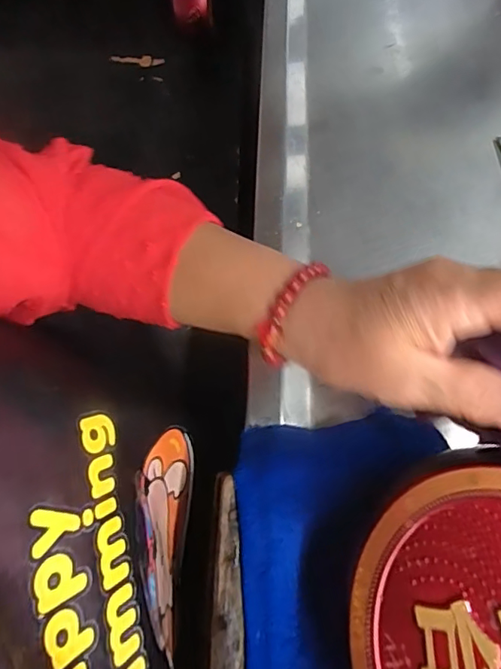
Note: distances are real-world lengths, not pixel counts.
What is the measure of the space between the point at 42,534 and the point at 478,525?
181 millimetres

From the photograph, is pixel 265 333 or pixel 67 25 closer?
pixel 265 333

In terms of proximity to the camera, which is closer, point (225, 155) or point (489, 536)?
point (489, 536)

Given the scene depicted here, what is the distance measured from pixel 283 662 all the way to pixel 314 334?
0.160 m

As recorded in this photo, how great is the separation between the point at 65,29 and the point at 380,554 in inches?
37.88

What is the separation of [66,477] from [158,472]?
3.76 inches

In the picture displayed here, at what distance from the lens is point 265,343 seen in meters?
0.253

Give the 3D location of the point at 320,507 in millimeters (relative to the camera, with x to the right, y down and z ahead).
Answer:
(40, 78, 294)

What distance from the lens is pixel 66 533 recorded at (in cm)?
25.0

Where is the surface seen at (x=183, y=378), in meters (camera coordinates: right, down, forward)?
(-0.053, 0.020, 0.451)

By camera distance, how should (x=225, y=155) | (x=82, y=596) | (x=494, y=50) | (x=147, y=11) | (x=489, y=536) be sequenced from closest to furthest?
(x=489, y=536)
(x=82, y=596)
(x=494, y=50)
(x=225, y=155)
(x=147, y=11)

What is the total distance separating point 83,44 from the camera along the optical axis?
2.728 feet

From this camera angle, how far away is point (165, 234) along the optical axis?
28.0 centimetres

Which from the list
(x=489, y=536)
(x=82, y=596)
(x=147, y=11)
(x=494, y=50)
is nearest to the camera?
(x=489, y=536)

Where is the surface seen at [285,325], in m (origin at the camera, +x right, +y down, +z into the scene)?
(0.019, -0.013, 0.247)

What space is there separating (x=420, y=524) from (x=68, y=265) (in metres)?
0.226

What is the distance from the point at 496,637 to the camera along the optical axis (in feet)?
0.737

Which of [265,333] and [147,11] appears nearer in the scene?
[265,333]

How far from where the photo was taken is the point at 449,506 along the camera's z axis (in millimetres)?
235

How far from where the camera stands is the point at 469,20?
0.490 meters

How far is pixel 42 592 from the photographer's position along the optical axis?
0.238m

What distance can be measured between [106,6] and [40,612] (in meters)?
0.896

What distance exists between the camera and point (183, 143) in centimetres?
67.9
